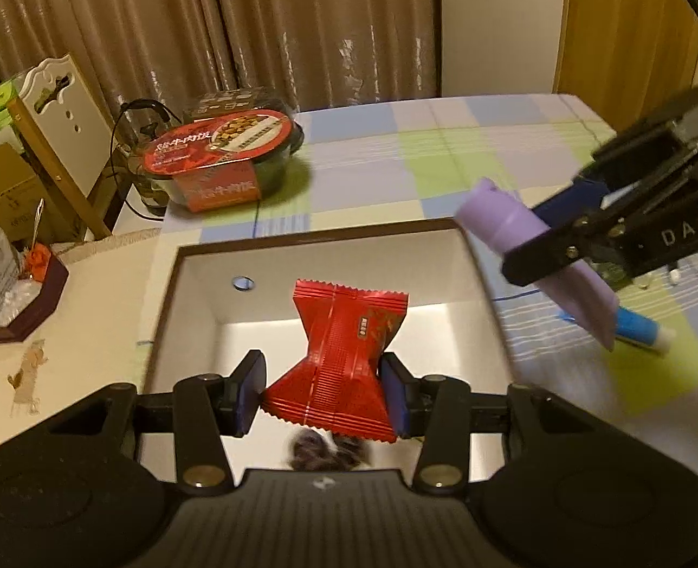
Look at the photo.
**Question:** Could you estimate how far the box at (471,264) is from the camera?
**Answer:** Somewhere near 30.1 centimeters.

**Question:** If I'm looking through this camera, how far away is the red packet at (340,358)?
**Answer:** Approximately 13.9 centimeters.

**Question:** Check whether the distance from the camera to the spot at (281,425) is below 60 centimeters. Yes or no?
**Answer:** yes

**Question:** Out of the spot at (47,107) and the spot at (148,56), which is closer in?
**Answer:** The spot at (47,107).

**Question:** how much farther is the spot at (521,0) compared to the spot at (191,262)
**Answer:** Depth difference is 38.2 centimeters.

